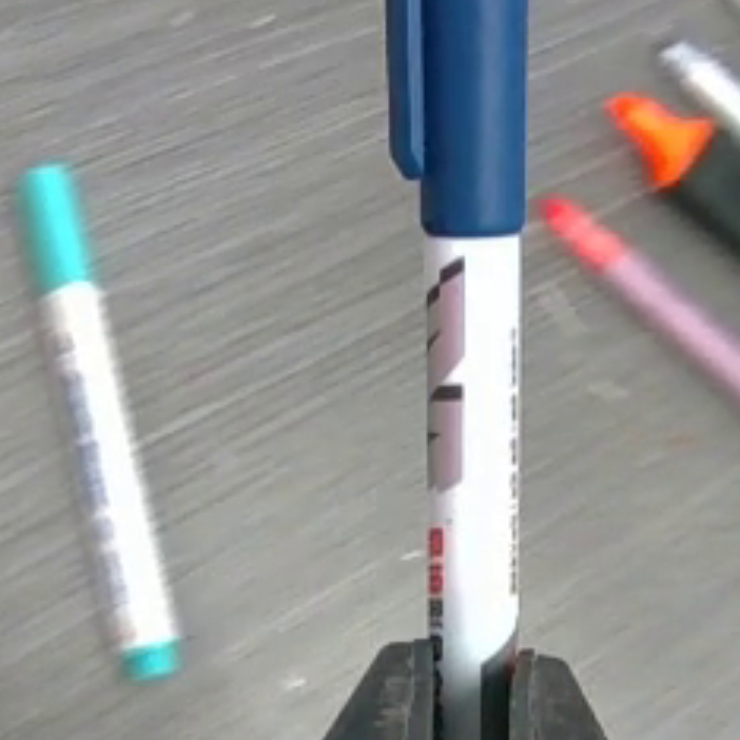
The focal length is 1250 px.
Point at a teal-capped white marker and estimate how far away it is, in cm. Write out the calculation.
Location: (52, 216)
Edges: (43, 169), (155, 676)
Size in the image = √((155 - 43)² + (676 - 169)²) = 519 px
Actual size ≈ 12.1 cm
Distance from the camera = focal length × actual size / size in the image = 1250 × 12.1 / 519 = 29.1 cm
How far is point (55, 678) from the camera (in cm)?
27.6
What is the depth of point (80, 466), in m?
0.288
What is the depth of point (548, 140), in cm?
35.9
